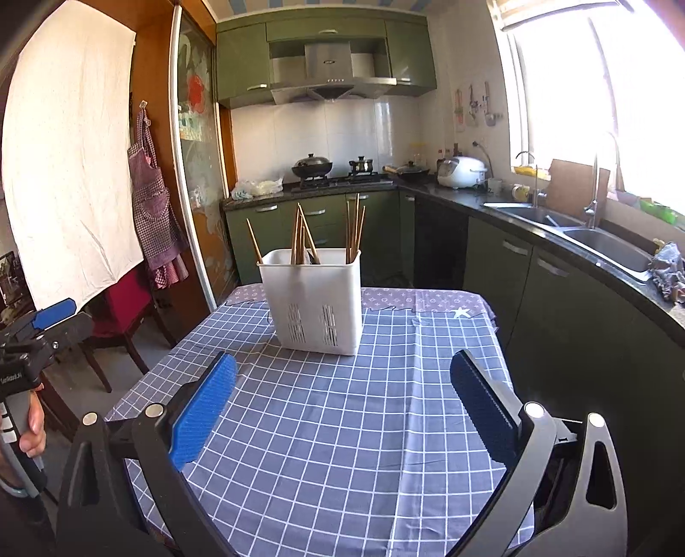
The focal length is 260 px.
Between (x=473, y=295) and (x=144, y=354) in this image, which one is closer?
(x=473, y=295)

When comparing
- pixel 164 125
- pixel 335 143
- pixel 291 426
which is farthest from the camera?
pixel 335 143

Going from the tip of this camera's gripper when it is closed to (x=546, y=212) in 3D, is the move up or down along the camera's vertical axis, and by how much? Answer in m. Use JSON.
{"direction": "up", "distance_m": 0.368}

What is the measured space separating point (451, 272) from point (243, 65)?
6.716 ft

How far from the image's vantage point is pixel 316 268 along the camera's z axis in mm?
342

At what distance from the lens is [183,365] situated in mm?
399

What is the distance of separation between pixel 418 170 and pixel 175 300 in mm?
1961

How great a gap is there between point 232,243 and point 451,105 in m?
2.039

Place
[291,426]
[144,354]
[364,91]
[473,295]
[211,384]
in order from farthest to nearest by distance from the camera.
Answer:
[364,91] > [144,354] > [473,295] > [291,426] > [211,384]

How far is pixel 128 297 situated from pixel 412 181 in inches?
80.98

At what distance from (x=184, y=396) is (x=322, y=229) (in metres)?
1.858

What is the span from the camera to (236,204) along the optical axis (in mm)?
1704

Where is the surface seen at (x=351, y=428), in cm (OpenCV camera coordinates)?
(1.4, 17.6, 28.6)

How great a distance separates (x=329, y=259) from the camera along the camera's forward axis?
0.396 m

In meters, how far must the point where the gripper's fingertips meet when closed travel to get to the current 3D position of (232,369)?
0.054

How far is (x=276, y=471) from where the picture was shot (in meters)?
0.233

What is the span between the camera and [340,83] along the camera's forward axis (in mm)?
1528

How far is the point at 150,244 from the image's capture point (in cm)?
110.8

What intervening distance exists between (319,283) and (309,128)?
2138 mm

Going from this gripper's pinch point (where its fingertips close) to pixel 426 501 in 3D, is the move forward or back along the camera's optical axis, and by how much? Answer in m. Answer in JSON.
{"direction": "forward", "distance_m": 0.056}

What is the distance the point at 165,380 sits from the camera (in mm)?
361

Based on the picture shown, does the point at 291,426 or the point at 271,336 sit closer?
the point at 291,426

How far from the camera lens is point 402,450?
248mm

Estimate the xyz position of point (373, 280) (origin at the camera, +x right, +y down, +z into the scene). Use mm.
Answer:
(261, -16, 2104)

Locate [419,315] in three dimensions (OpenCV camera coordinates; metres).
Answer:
(0.150, 0.062, 0.483)

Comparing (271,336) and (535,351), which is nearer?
(271,336)

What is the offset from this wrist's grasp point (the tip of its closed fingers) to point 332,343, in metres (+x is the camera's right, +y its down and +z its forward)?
(-0.014, 0.057, 0.271)
